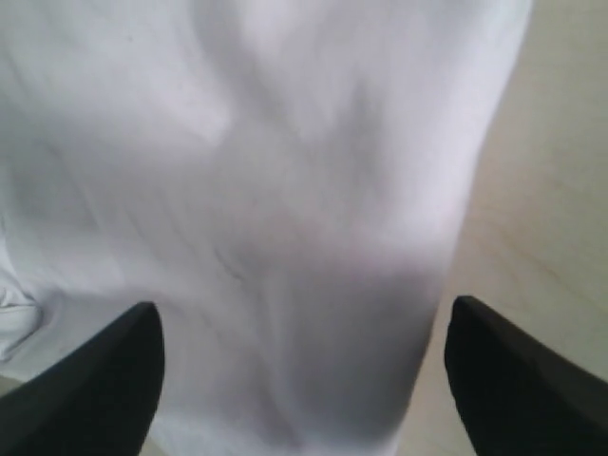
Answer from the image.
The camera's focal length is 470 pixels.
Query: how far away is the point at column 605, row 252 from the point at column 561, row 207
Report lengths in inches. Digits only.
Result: 0.6
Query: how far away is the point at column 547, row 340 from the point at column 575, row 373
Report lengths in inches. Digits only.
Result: 1.8
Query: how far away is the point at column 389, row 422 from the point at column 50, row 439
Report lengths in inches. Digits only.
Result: 4.8
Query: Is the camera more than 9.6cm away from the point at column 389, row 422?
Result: yes
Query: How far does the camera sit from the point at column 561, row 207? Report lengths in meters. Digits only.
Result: 0.117
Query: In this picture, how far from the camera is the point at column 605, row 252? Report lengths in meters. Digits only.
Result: 0.114
